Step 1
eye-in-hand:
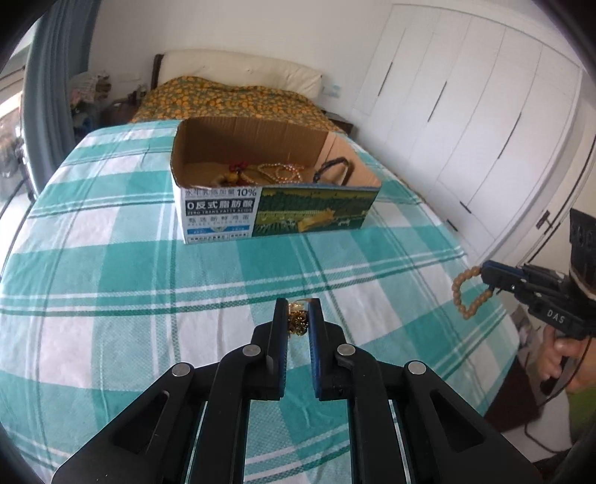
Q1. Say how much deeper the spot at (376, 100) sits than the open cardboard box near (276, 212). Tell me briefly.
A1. Looks like 1802 millimetres.

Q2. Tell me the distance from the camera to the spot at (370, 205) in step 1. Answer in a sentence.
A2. It's about 325 millimetres away.

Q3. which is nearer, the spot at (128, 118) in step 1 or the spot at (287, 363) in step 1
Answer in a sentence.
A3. The nearer one is the spot at (287, 363) in step 1.

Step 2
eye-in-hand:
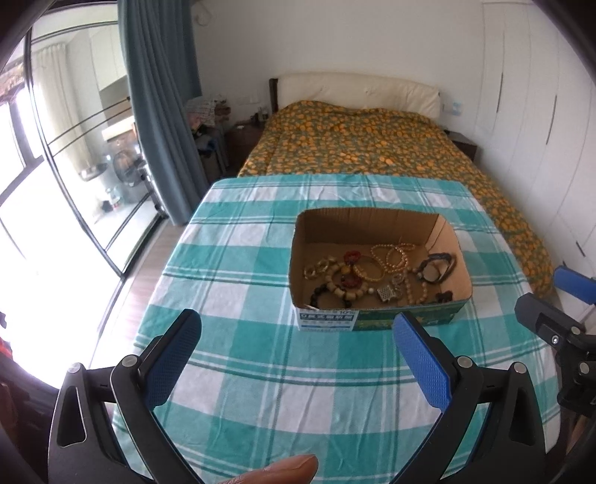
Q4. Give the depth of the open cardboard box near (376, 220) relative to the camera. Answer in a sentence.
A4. The depth is 412 millimetres.

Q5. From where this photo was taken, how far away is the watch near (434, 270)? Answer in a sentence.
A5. The depth is 383 millimetres.

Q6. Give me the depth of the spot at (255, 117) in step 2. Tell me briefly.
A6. Estimated at 2075 millimetres.

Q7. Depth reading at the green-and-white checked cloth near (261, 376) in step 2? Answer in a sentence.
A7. That's 297 millimetres.

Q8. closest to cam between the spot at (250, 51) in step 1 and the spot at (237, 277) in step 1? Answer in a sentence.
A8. It's the spot at (237, 277) in step 1.

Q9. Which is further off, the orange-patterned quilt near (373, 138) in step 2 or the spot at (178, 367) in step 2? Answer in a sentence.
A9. The orange-patterned quilt near (373, 138) in step 2, it's more distant.

